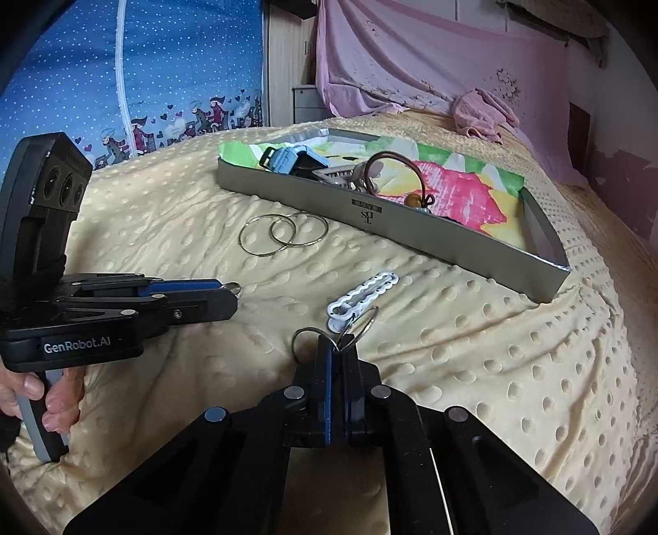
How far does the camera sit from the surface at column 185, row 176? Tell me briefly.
Estimated at 27.1 centimeters.
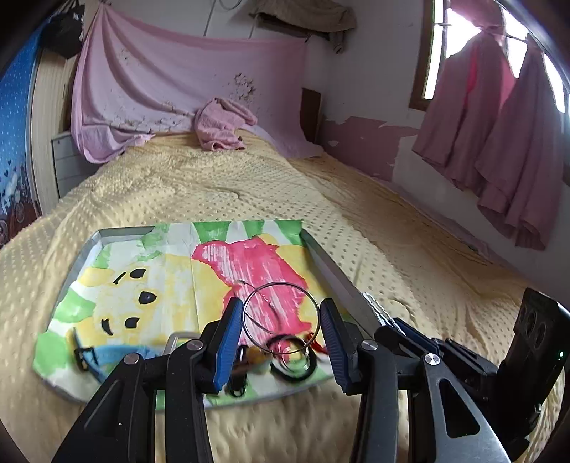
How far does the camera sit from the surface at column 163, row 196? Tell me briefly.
Estimated at 43.1 centimeters.
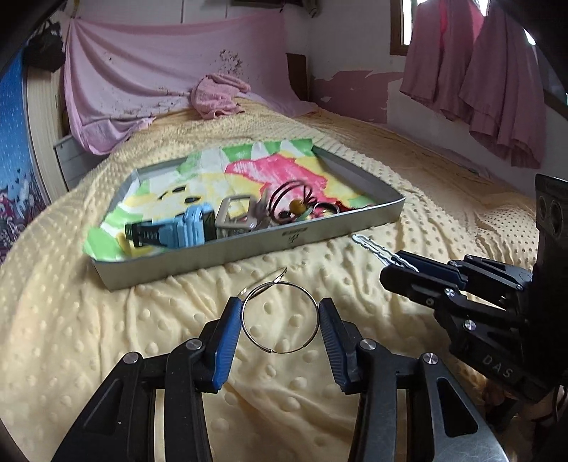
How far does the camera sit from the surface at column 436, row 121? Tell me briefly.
Estimated at 73.3 centimeters.
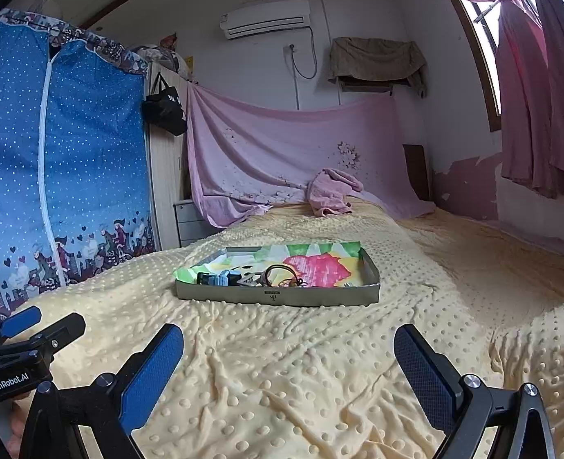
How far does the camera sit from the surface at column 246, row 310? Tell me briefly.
Estimated at 35.8 centimeters.
